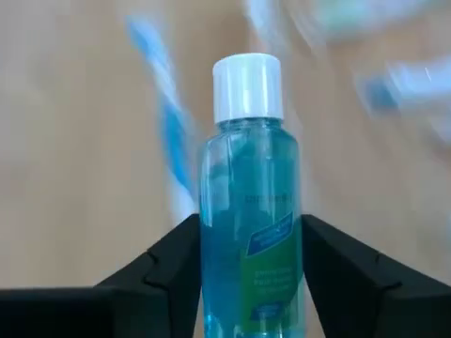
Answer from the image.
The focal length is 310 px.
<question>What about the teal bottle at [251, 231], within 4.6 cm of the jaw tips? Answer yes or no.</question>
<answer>Yes</answer>
